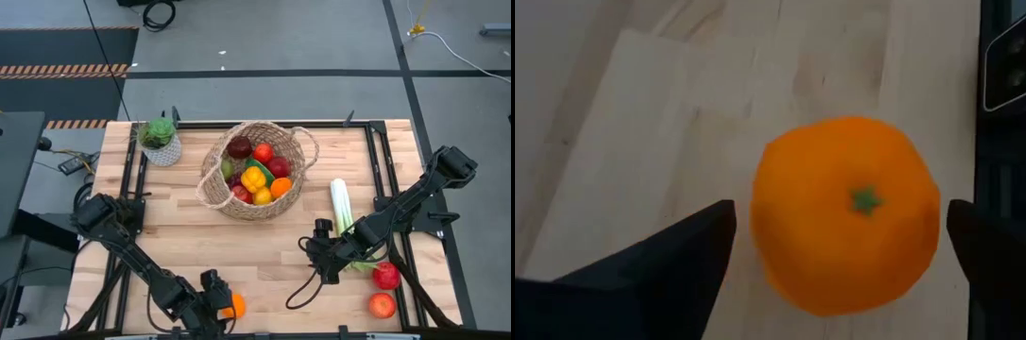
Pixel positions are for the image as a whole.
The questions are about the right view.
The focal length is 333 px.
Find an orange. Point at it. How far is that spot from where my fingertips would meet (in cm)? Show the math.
Where the fingertips would meet: at (847, 216), depth ≈ 11.0 cm
Orange: at (845, 212), depth ≈ 10.8 cm
Forward = object depth - fingertip depth = 10.8 - 11.0 = -0.2 cm
Right of the fingertips ≈ -0.1 cm
Down from the fingertips ≈ -0.2 cm
Straight-line distance = sqrt(forward^2 + right^2 + down^2) = sqrt((-0.2)^2 + (-0.1)^2 + (-0.2)^2) = 0.3 cm
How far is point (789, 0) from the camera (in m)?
0.194
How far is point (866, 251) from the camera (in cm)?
10.8
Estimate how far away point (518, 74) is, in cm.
15.8
